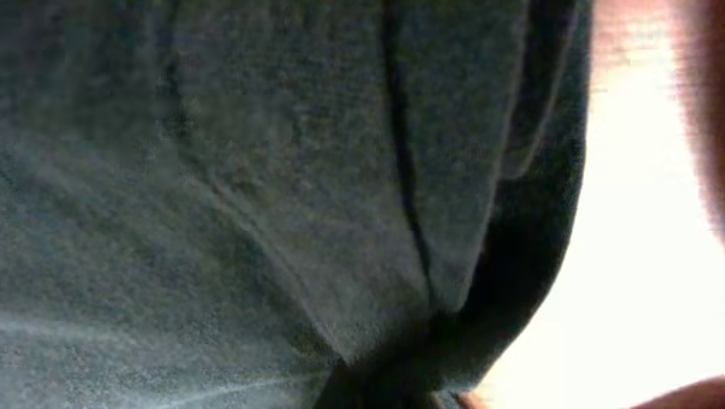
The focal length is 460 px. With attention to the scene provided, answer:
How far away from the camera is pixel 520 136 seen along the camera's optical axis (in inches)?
2.58

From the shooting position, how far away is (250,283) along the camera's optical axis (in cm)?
8.9

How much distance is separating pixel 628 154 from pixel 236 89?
5.8 cm

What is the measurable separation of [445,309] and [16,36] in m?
0.082

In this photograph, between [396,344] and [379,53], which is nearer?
[379,53]

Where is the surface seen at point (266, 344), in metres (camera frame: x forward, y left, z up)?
(0.095, 0.020, -0.029)

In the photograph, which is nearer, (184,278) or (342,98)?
(342,98)

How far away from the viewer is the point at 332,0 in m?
0.061

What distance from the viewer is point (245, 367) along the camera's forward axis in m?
0.100

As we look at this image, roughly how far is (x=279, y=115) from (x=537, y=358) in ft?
0.220

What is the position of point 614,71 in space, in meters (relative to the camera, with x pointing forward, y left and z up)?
(0.059, -0.033, 0.018)

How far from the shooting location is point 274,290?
0.088 m

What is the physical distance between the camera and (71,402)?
0.390 ft

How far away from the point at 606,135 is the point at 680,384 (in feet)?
0.183

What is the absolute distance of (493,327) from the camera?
0.083 metres

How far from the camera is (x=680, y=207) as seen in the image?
0.218 feet

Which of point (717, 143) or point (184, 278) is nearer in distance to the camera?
point (717, 143)

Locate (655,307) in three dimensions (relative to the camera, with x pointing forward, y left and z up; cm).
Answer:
(7.7, -5.1, -1.8)

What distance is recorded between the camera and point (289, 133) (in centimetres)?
7.2
